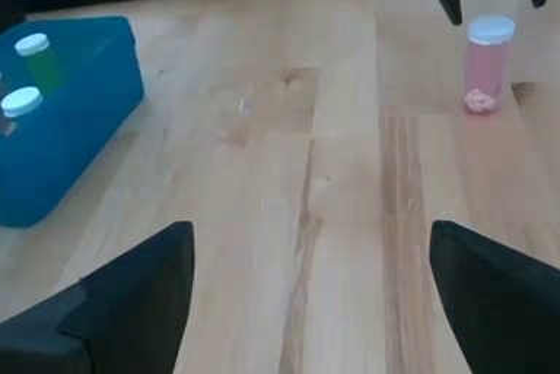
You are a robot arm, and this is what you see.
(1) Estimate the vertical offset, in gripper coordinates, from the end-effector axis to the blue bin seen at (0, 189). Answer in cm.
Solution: The up/down offset of the blue bin seen at (0, 189) from the tool axis, in the gripper frame, is 5.8 centimetres down.
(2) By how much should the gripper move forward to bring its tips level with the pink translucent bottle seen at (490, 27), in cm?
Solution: The pink translucent bottle seen at (490, 27) lies ahead of the gripper tips, along the gripper axis, by 20.2 centimetres.
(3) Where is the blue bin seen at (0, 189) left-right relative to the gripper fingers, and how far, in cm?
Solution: The TCP must translate sideways to align with the blue bin seen at (0, 189), by 17.6 centimetres to the left.
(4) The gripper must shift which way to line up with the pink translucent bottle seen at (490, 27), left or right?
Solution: In this image, the pink translucent bottle seen at (490, 27) sits on the gripper's right.
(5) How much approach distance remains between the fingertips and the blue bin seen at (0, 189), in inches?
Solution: Ignoring sideways offset, the blue bin seen at (0, 189) is ahead of the fingertips along the tool axis by 6.5 inches.
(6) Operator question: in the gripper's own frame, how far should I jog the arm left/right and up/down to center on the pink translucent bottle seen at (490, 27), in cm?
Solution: Aligning the claw with the pink translucent bottle seen at (490, 27) in the end effector's frame takes 12.3 centimetres to the right and 3.5 centimetres up.
